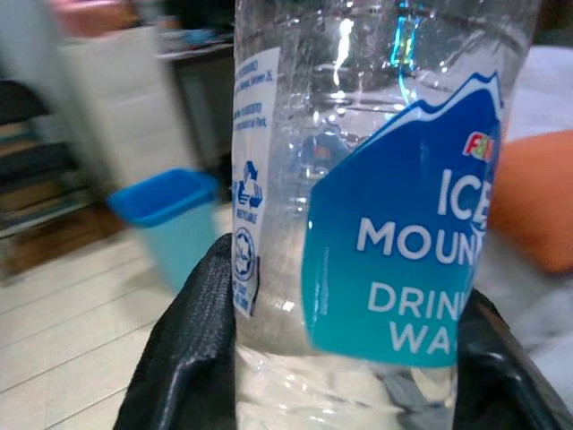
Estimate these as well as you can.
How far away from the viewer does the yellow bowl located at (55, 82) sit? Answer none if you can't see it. none
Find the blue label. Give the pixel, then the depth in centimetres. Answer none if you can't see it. (398, 252), 5.8cm
